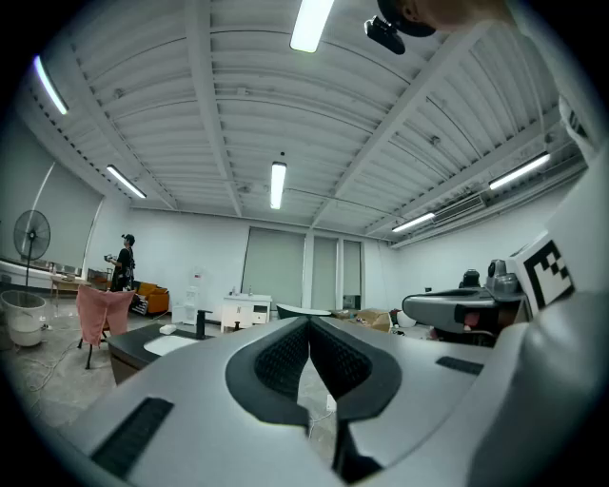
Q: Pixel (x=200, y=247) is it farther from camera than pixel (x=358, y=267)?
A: No
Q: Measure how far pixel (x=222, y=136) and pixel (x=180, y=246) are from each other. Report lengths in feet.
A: 9.9 feet
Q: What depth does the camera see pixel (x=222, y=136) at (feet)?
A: 4.7 feet
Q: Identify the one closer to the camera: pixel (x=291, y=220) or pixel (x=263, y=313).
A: Pixel (x=263, y=313)
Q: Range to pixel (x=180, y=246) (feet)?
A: 9.8 feet
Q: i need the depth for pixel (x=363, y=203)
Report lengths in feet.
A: 9.7 feet
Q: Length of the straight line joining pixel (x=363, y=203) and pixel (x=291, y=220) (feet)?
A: 6.1 feet
